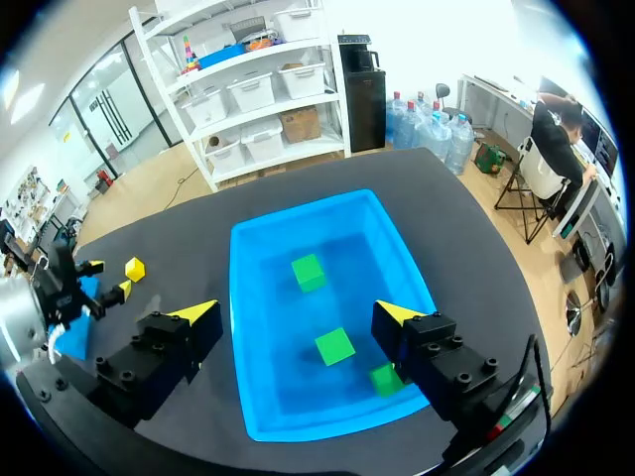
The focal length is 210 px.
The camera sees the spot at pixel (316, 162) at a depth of 160.7 centimeters.
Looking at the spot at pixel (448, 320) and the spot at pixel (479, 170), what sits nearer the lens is the spot at pixel (448, 320).
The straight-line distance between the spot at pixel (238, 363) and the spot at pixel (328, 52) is 182.5 centimeters.
